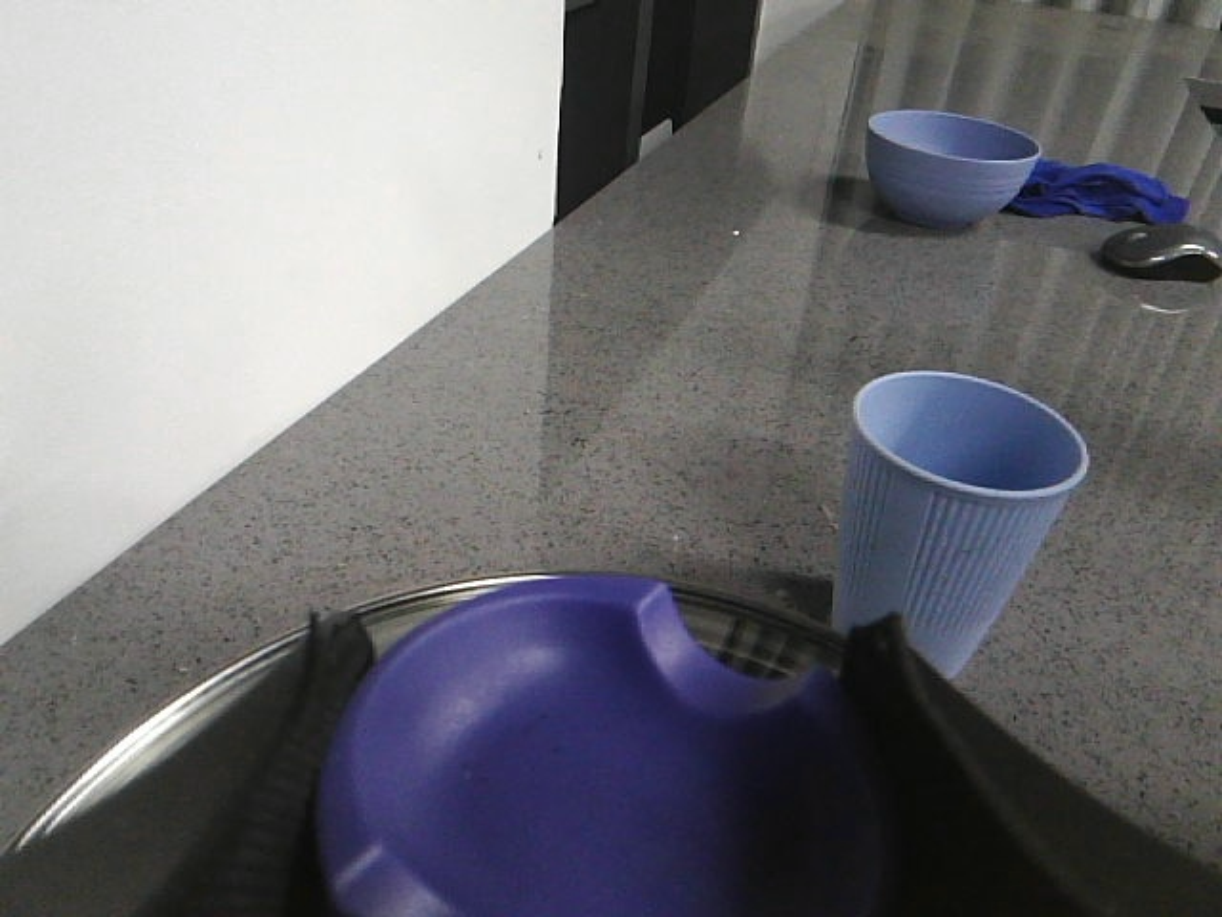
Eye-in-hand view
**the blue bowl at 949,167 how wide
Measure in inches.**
5 in

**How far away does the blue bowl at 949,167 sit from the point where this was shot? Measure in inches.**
30 in

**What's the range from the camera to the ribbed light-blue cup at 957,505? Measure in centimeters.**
31 cm

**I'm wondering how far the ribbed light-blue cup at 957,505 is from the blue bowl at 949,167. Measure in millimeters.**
521 mm

